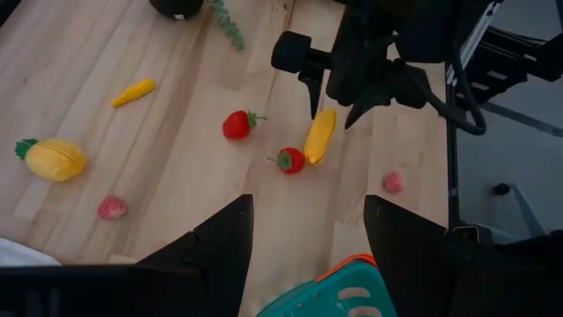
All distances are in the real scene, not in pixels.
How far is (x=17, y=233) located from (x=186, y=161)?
20.4cm

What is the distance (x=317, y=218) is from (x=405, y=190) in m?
0.164

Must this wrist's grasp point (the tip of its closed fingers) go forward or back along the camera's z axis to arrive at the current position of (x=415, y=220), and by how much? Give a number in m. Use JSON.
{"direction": "back", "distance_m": 0.029}

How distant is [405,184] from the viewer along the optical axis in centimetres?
47.1

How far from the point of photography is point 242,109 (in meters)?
0.446

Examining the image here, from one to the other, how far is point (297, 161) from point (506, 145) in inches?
76.61

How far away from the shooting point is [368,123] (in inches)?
19.44

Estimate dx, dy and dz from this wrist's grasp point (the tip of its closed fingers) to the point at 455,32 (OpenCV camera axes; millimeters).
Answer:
(126, -122, 114)

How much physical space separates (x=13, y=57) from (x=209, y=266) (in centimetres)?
51.2

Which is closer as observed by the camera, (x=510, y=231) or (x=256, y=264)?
(x=256, y=264)

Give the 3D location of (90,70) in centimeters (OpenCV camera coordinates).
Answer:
(-28.1, -13.3, 40.9)

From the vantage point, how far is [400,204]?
1.497ft

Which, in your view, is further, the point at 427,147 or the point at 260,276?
the point at 427,147

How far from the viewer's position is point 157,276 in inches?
1.60

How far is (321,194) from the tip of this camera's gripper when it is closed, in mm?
325

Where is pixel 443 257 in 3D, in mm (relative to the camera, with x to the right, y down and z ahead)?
(35, 21, 62)

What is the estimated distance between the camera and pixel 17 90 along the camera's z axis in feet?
1.233

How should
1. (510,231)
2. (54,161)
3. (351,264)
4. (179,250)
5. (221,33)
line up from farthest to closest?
(510,231)
(221,33)
(54,161)
(351,264)
(179,250)

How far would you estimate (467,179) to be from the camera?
1.604m

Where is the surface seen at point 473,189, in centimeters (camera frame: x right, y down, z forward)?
(107.1, 15.9, 158.9)

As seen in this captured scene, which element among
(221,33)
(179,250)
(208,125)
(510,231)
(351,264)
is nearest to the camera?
(179,250)

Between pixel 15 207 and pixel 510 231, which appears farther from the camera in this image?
pixel 510 231

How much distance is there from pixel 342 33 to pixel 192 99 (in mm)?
245

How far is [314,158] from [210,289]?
34.9 centimetres

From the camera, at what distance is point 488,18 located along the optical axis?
0.538 m

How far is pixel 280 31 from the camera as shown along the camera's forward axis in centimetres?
51.9

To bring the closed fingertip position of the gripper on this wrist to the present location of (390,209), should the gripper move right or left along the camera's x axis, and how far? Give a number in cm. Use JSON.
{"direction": "right", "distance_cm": 2.4}
